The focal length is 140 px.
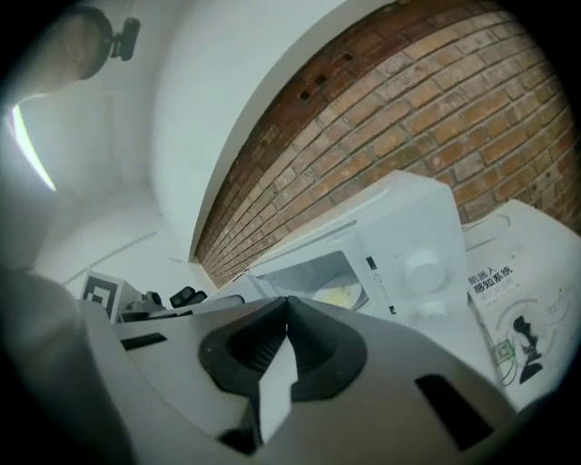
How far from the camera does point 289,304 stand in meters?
0.099

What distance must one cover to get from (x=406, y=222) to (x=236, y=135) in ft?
1.851

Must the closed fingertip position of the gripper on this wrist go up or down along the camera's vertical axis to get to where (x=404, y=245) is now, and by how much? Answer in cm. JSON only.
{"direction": "up", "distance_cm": 3.6}

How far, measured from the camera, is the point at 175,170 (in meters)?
0.780

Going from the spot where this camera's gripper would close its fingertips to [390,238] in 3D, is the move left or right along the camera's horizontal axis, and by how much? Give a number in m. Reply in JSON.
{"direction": "right", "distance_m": 0.116}

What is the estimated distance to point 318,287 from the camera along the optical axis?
0.459 m

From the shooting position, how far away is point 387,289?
0.164 m

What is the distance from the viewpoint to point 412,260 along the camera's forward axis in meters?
0.119

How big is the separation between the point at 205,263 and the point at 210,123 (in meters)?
1.795

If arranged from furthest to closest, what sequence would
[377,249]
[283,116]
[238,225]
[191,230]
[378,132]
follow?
[191,230] → [238,225] → [283,116] → [378,132] → [377,249]

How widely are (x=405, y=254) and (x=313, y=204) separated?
0.402 m

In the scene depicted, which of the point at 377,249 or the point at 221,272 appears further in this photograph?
the point at 221,272

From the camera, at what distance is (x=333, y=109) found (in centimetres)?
32.7

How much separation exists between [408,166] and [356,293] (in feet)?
1.227

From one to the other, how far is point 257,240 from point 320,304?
2.409ft

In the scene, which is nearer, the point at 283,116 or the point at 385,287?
the point at 385,287

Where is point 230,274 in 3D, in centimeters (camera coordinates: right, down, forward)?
(-60.4, 46.2, 130.5)

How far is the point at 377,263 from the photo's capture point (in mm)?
154

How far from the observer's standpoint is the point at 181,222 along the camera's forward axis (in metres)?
1.153

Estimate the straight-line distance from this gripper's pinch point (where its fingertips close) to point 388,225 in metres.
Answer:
0.125

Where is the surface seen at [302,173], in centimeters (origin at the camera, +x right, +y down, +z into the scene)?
(5.0, -20.7, 47.6)

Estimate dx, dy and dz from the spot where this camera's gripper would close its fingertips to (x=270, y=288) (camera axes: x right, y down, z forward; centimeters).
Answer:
(-4.8, 12.4, 28.6)

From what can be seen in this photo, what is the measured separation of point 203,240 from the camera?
4.415ft

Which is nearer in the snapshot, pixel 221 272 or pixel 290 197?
pixel 290 197

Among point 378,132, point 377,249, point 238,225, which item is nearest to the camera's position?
point 377,249

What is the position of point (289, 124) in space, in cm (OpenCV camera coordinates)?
(0.0, -37.6, 42.1)

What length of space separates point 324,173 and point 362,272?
14.05 inches
